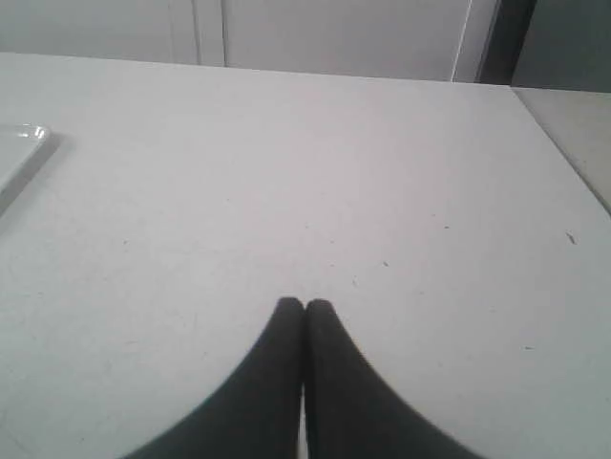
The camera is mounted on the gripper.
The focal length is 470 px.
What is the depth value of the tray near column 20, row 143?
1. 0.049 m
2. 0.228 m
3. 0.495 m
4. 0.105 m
3. 0.495 m
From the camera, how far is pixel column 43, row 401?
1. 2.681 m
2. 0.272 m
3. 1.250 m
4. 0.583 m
2. 0.272 m
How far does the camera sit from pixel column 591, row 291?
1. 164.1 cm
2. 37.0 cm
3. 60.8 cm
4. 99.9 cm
2. 37.0 cm
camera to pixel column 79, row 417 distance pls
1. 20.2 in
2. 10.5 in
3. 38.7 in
2. 10.5 in
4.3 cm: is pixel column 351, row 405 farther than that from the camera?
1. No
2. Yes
2. Yes
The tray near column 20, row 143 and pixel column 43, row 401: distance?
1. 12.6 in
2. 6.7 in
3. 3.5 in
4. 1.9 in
1. 12.6 in
